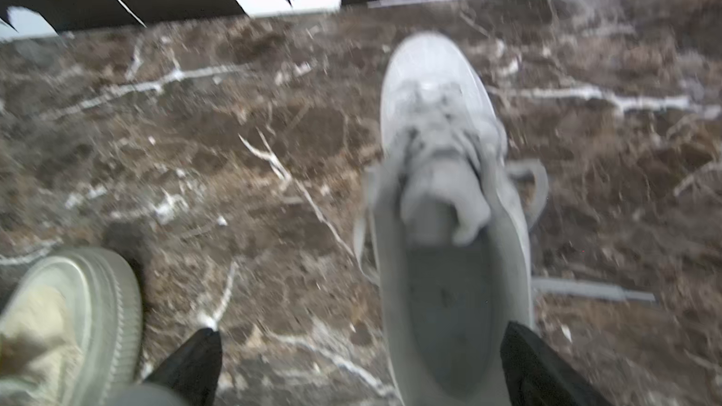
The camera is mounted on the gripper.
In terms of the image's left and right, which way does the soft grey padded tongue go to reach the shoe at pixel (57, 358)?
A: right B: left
B

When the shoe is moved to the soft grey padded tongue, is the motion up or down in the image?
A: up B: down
A

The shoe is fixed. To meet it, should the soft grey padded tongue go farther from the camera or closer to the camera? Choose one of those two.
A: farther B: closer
A

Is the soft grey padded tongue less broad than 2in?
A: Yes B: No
A

